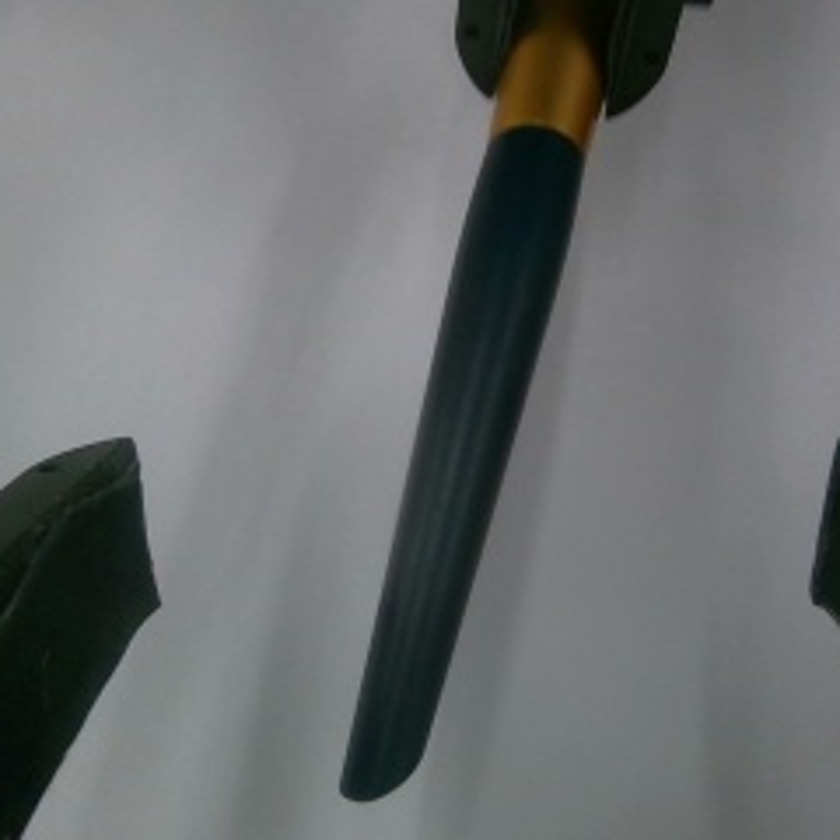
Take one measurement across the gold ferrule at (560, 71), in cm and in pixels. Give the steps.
True size ≈ 1.6 cm
Edge pixels: (505, 63), (598, 77)
Size in the image = √((598 − 505)² + (77 − 63)²) = 94 px
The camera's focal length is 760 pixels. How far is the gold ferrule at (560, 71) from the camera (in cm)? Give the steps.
Distance = focal length × true size / size in the image = 760 × 1.6 / 94 = 12.9 cm
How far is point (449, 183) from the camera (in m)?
0.20
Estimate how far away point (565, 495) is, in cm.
18.0
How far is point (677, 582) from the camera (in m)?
0.18
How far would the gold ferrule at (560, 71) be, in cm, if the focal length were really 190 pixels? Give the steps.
Distance = focal length × true size / size in the image = 190 × 1.6 / 94 = 3.2 cm
